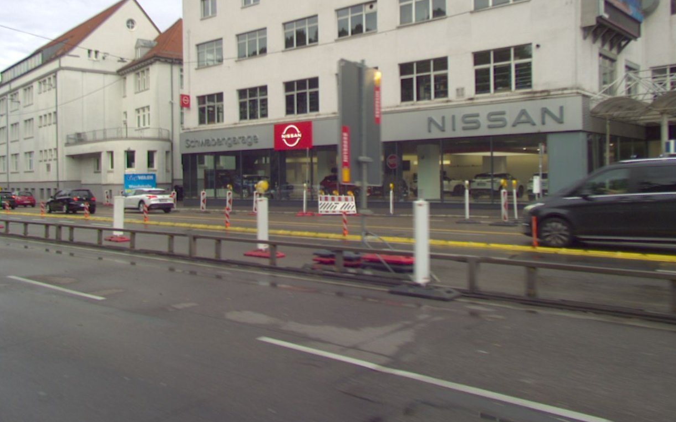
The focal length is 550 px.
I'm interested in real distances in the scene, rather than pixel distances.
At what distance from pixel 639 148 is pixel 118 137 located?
47.2 m

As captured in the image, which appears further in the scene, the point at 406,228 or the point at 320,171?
the point at 320,171

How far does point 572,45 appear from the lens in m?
26.1

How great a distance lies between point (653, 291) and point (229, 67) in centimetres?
3198

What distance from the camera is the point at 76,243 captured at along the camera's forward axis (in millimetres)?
14081

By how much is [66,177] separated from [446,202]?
40726 mm

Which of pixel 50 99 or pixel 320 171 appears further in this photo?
pixel 50 99

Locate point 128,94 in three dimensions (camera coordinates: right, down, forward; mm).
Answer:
(-22022, -11840, 55742)

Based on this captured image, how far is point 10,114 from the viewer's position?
65.9 metres

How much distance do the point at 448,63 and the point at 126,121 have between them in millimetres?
40011

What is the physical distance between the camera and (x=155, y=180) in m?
48.4

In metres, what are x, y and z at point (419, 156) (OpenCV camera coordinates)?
(6.52, -4.35, 45.73)

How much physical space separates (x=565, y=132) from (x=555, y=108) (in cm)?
119

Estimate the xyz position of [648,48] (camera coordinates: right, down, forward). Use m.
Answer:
(18.21, -9.39, 34.05)

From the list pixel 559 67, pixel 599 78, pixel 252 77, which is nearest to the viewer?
pixel 559 67

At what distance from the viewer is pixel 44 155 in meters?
57.5

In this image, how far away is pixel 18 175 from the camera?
63927 mm

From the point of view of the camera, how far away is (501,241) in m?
14.7

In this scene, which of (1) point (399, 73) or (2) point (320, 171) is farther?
(2) point (320, 171)

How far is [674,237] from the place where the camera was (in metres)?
11.8

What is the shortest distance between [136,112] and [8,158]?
24416mm

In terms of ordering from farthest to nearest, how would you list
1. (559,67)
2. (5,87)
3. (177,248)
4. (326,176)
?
(5,87)
(326,176)
(559,67)
(177,248)

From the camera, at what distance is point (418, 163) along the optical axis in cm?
4566
